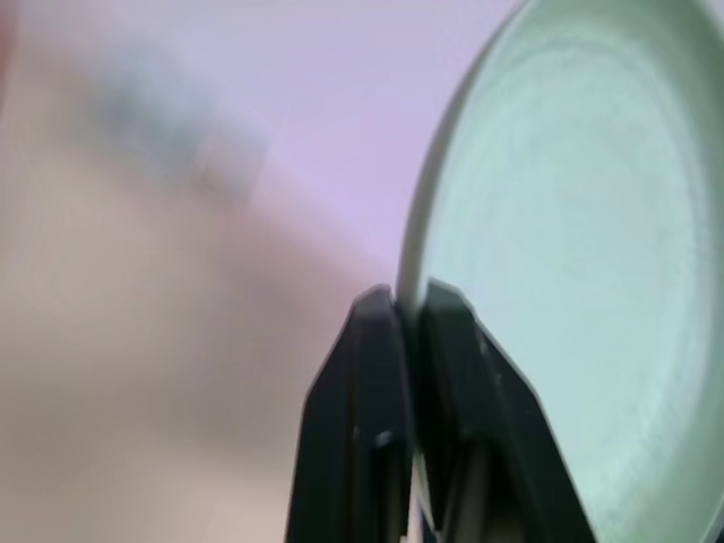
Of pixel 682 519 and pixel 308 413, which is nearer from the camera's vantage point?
pixel 308 413

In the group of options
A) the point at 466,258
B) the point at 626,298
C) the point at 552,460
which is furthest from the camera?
the point at 626,298

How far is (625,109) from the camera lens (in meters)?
0.15

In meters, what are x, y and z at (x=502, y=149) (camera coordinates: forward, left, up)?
(0.124, -0.040, 0.033)

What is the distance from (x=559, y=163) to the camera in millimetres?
139

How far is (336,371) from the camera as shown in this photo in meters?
0.07

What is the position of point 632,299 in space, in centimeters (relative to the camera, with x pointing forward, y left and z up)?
(17.0, -10.6, -1.1)

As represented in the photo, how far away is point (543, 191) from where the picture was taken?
0.442 ft

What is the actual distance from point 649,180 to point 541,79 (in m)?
0.07

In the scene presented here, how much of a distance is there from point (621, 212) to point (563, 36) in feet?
0.23

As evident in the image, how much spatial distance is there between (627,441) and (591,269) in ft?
0.23

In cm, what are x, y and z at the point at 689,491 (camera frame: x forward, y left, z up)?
(16.7, -12.5, -8.4)

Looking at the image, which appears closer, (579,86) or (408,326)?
(408,326)

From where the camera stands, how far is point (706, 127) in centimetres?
16.2

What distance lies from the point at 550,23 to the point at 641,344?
0.13m

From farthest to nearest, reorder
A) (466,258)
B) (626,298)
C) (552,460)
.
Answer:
(626,298), (466,258), (552,460)

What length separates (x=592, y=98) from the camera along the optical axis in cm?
14.2

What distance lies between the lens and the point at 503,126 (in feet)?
0.40

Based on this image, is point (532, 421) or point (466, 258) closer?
point (532, 421)

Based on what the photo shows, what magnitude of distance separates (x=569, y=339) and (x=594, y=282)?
2.3 centimetres

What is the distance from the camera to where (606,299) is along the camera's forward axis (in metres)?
0.16

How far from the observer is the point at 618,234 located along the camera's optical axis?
160 millimetres

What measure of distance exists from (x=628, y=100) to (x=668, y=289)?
0.08 metres
